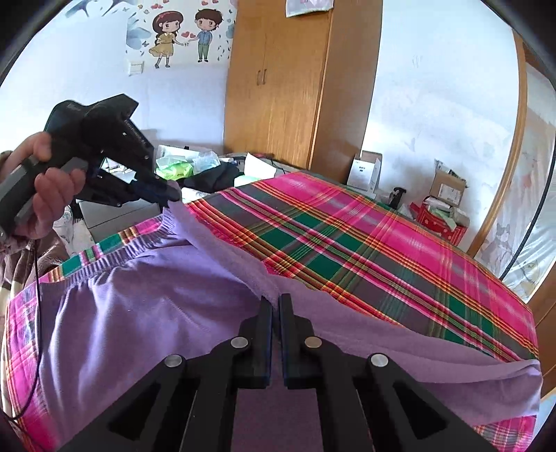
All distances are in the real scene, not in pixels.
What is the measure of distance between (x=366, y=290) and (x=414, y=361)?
114mm

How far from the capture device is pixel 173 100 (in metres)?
1.03

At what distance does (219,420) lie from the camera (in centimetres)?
4.1

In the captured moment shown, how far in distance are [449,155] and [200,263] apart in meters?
1.35

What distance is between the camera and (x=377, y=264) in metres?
0.28

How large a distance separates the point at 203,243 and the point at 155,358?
113 millimetres

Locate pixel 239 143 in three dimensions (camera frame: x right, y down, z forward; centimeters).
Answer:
(-25.0, -68.7, 132.4)

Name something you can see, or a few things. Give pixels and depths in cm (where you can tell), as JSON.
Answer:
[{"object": "wardrobe", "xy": [288, 80], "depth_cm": 84.3}, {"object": "plaid bedcover", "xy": [365, 243], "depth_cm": 31.5}, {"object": "wall sticker", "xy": [181, 31]}]

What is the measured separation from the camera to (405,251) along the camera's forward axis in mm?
312

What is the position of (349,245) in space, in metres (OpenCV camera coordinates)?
(0.110, 0.002, 0.307)

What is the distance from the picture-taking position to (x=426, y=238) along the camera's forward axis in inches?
14.07

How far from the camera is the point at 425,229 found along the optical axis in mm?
387

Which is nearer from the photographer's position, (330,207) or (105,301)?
(105,301)

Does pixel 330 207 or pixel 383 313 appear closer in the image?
pixel 383 313

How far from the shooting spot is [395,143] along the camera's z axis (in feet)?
3.56

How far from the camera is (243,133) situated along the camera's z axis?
1248 millimetres

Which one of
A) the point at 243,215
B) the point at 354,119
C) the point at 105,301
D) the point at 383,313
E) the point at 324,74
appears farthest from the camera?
the point at 354,119

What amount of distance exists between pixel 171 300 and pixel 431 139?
140.6cm
